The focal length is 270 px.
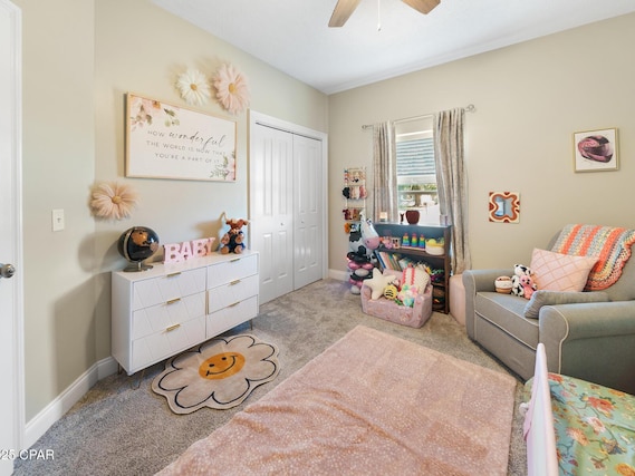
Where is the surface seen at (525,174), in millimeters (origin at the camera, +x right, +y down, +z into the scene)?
(2017, -616, 2541)

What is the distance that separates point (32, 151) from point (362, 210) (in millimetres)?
2981

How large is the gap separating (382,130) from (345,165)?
67 cm

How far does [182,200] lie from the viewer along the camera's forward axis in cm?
234

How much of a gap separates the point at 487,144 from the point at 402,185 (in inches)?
38.1

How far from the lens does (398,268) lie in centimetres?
315

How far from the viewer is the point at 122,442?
4.55 feet

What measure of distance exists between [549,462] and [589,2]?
3.19 meters

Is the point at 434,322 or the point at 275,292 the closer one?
the point at 434,322

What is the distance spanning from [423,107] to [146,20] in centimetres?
266

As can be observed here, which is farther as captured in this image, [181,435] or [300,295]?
[300,295]

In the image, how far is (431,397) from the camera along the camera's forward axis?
1575mm

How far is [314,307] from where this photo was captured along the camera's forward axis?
303 cm

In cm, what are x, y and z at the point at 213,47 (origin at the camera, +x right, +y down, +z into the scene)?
(-92, -172, 252)

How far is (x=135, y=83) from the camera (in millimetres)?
2026

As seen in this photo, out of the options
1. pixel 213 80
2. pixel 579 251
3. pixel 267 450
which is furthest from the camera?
pixel 213 80

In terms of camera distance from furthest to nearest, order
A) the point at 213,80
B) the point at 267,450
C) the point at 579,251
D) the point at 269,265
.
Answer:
the point at 269,265, the point at 213,80, the point at 579,251, the point at 267,450

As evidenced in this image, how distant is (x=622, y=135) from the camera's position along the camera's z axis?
213 cm

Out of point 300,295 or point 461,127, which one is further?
point 300,295

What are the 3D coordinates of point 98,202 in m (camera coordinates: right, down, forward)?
(-1.35, -0.22, 1.77)

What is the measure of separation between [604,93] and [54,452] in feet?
14.2

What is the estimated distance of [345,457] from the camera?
1.20 meters

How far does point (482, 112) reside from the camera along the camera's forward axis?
2.72m
